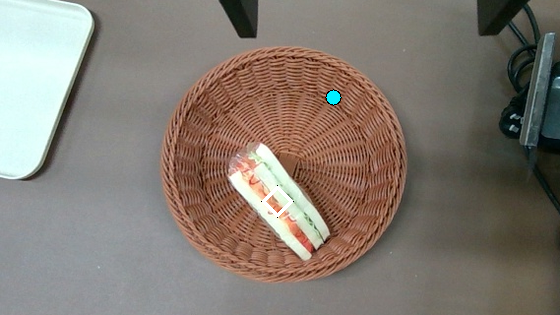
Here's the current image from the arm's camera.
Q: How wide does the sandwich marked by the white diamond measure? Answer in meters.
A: about 0.052 m
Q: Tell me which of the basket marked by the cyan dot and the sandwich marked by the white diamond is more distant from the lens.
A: the basket
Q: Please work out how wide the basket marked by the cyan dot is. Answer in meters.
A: about 0.295 m
